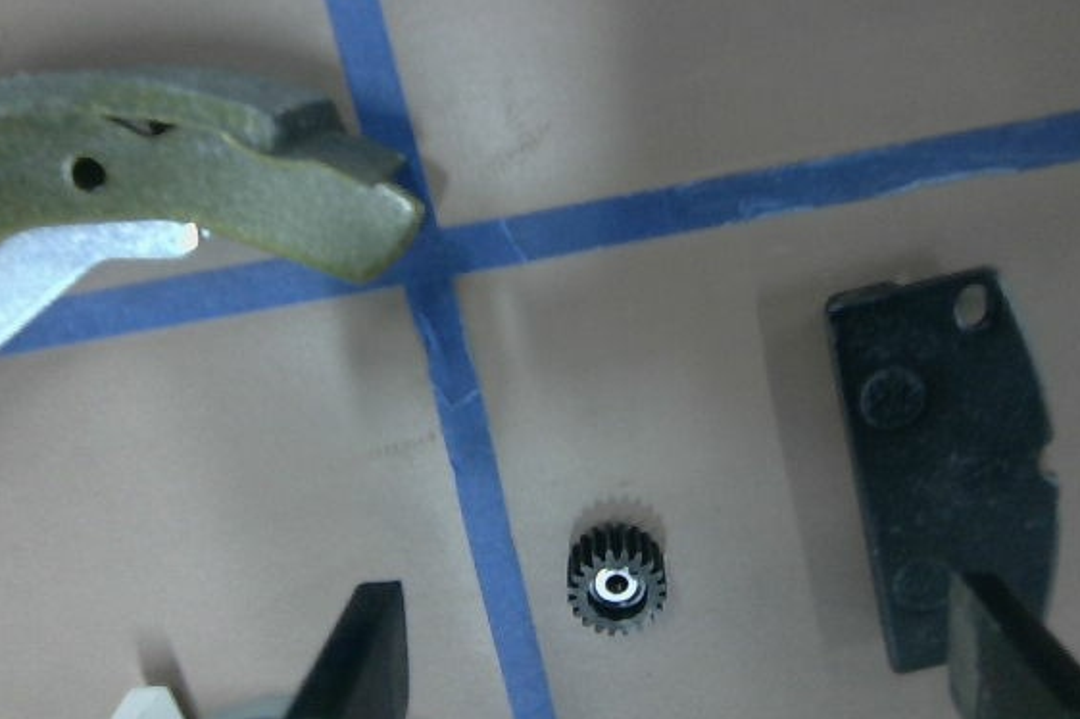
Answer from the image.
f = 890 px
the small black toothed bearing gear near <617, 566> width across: 2.1 centimetres
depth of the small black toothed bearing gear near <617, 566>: 19.1 centimetres
